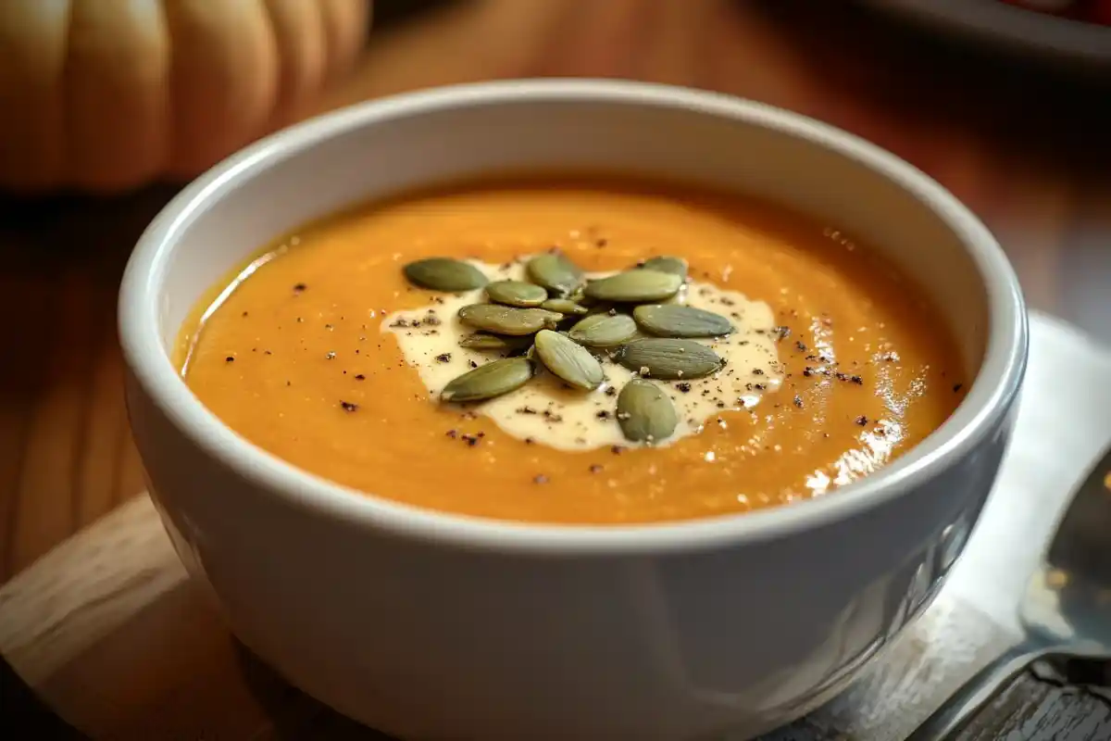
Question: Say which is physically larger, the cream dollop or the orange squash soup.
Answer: The orange squash soup

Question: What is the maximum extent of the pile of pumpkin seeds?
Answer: 1.9 in

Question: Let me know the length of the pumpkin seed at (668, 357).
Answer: 0.6 in

